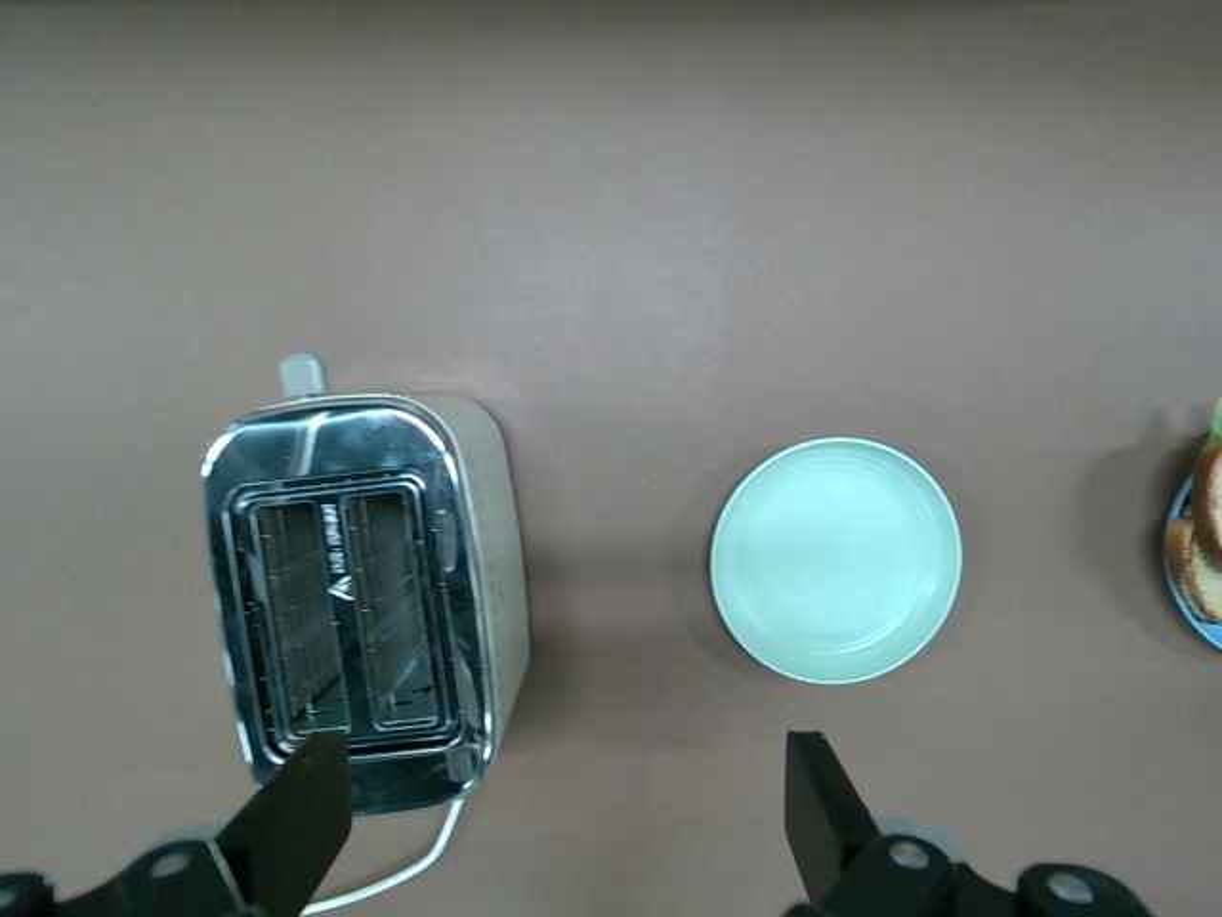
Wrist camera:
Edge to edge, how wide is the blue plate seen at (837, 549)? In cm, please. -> 19.9 cm
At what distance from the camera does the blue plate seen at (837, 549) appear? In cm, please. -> 59.9 cm
